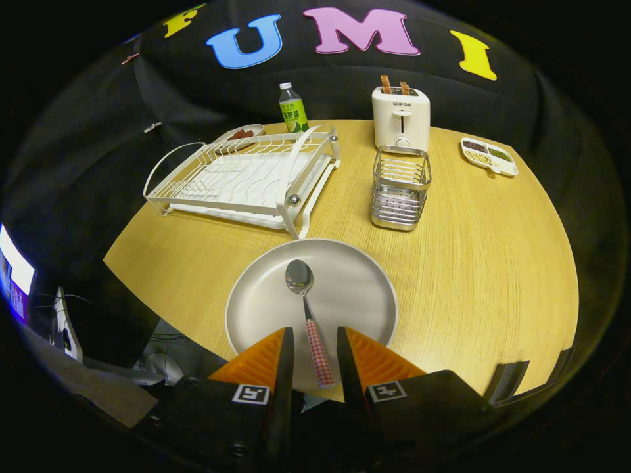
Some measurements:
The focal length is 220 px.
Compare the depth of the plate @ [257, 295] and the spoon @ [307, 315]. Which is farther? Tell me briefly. Farther: the plate
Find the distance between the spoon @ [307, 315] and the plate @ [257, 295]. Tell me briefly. My estimate is 78 millimeters.
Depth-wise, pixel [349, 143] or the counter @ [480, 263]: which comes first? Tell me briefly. Closer: the counter @ [480, 263]
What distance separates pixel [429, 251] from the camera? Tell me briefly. I'd estimate 257 millimeters.
